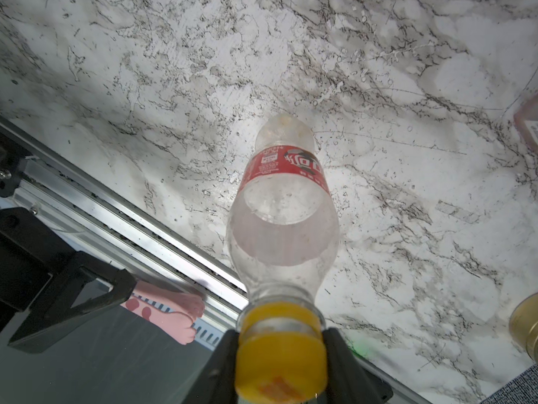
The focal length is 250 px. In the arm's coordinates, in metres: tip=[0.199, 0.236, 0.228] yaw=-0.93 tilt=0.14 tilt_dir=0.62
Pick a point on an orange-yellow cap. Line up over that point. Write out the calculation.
Orange-yellow cap: at (281, 365)
Spot straight below the gripper: (286, 346)
Offset right in the picture: about -0.002 m
Offset up in the picture: about 0.016 m (as if seen from straight overhead; perspective puts the point's pixel below the landing spot)
Picture right, in the arm's axes = (cos(yaw), sin(yaw)) = (cos(-0.93), sin(-0.93)) = (0.598, -0.802)
Picture up, in the arm's axes = (-sin(yaw), cos(yaw)) = (0.802, 0.598)
Move = offset right * picture right + offset up * picture up = -0.002 * (0.598, -0.802) + 0.016 * (0.802, 0.598) = (0.012, 0.011) m
New position = tip + move = (0.199, 0.236) + (0.012, 0.011) = (0.211, 0.247) m
Length of the move = sqrt(0.012^2 + 0.011^2) = 0.016 m
Lined up to begin with (within 0.02 m)? 0.016 < 0.02, so yes
